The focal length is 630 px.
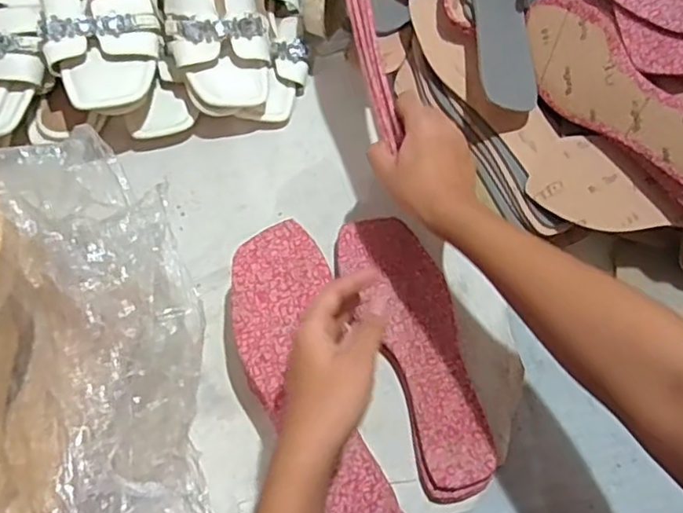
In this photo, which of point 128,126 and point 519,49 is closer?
point 519,49

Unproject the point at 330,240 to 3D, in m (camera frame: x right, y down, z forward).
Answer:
(-0.008, -0.017, 0.612)

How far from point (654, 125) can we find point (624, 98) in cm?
3.6

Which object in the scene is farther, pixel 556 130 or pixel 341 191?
pixel 341 191

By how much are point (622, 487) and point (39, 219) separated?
49.5cm

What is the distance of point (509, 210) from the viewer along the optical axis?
567mm

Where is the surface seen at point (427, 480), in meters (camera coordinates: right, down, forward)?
(0.074, 0.183, 0.531)

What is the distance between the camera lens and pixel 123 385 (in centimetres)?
45.2

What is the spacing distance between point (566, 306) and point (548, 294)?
0.049 ft

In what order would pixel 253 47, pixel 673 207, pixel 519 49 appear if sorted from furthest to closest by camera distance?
pixel 253 47 → pixel 519 49 → pixel 673 207

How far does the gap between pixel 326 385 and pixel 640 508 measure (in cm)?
31.4

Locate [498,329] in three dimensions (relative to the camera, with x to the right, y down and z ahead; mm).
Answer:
(146, 66, 572)

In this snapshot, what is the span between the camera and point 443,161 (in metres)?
0.48

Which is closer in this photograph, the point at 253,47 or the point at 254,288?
the point at 254,288

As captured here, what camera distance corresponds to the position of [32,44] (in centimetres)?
61.8

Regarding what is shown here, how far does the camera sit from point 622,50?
498mm

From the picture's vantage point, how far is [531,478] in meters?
0.54

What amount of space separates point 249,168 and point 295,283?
0.548 feet

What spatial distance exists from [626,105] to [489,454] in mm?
314

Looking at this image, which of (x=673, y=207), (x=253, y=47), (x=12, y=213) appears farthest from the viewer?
(x=253, y=47)

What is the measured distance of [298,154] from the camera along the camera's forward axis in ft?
2.12

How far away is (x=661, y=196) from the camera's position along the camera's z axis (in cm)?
50.2

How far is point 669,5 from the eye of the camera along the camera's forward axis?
0.47 m
